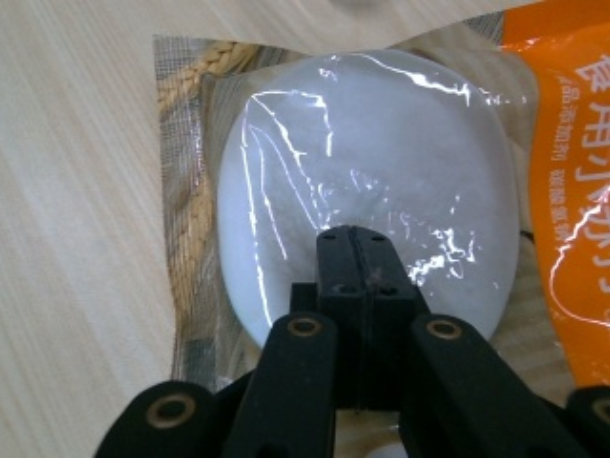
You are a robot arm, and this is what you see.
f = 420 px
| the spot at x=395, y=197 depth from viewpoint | 12.7 cm |
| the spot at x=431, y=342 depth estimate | 6.8 cm |
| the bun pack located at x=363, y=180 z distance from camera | 12.9 cm |
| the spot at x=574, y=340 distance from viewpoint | 11.3 cm |
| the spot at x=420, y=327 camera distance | 7.2 cm |
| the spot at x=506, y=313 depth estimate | 11.7 cm |
